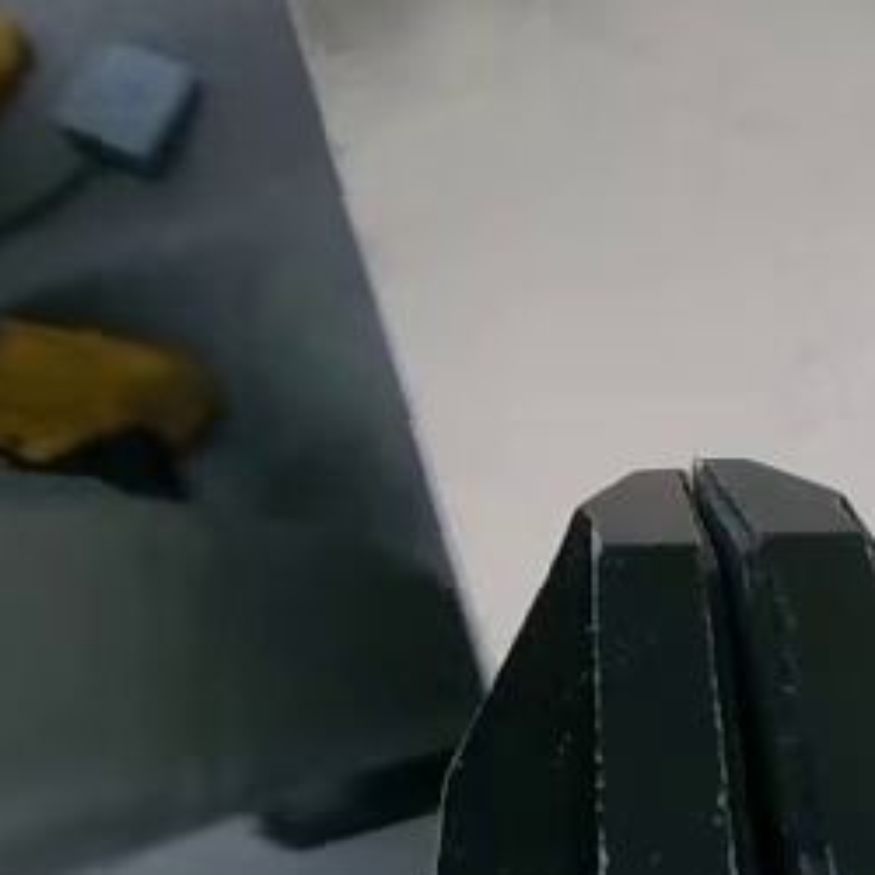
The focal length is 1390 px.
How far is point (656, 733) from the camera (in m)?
0.067
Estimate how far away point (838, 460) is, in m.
0.145
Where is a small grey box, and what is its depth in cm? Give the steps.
Location: (124, 110)
Edges: (98, 160), (151, 53)
Apparent size = √((151 - 98)² + (160 - 53)²) = 119 px
Real size ≈ 8.3 cm
Depth = focal length × real size / apparent size = 1390 × 8.3 / 119 = 96.9 cm
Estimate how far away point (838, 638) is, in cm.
7.2
